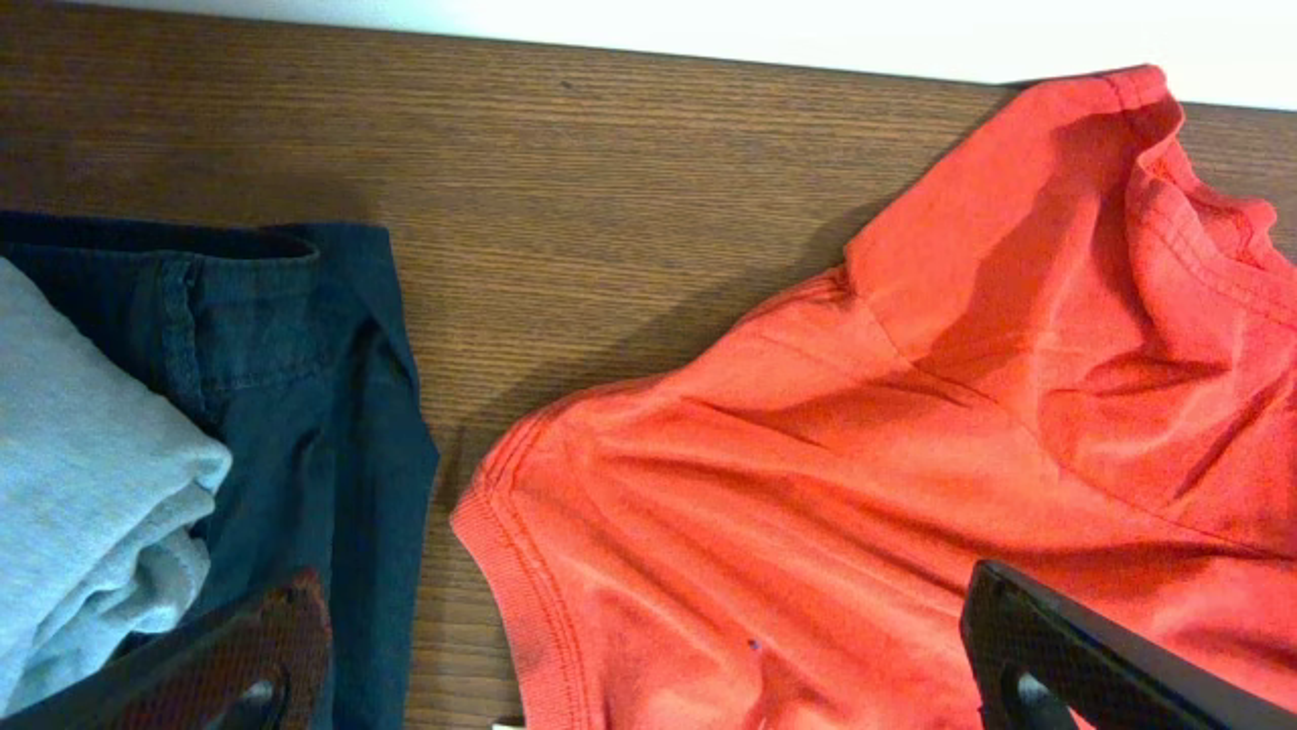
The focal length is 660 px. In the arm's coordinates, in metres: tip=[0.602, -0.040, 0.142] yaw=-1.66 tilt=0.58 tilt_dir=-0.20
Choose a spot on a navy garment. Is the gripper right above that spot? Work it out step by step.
Navy garment: pixel (246, 317)
Spot straight below the gripper: (619, 508)
Offset right in the image: about -0.109 m
Offset up in the image: about 0.058 m
Image right, in the arm's axes = (cos(yaw), sin(yaw)) = (cos(-1.66), sin(-1.66)) = (-0.089, -0.996)
Image up, in the arm's axes = (-sin(yaw), cos(yaw)) = (0.996, -0.089)
Move = offset right * image right + offset up * image up = -0.109 * (-0.089, -0.996) + 0.058 * (0.996, -0.089) = (0.067, 0.103) m
Goal = tip + move = (0.602, -0.040) + (0.067, 0.103) = (0.669, 0.063) m
Distance to move = sqrt(0.067^2 + 0.103^2) = 0.123 m
Lined up (within 0.02 m)? 0.123 >= 0.02, so no
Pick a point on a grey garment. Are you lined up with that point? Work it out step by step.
Grey garment: pixel (114, 469)
Spot straight below the gripper: (619, 508)
Offset right in the image: about -0.123 m
Offset up in the image: about 0.015 m
Image right, in the arm's axes = (cos(yaw), sin(yaw)) = (cos(-1.66), sin(-1.66)) = (-0.089, -0.996)
Image up, in the arm's axes = (-sin(yaw), cos(yaw)) = (0.996, -0.089)
Move = offset right * image right + offset up * image up = -0.123 * (-0.089, -0.996) + 0.015 * (0.996, -0.089) = (0.026, 0.121) m
Goal = tip + move = (0.602, -0.040) + (0.026, 0.121) = (0.628, 0.081) m
Distance to move = sqrt(0.026^2 + 0.121^2) = 0.124 m
Lined up (within 0.02 m)? 0.124 >= 0.02, so no
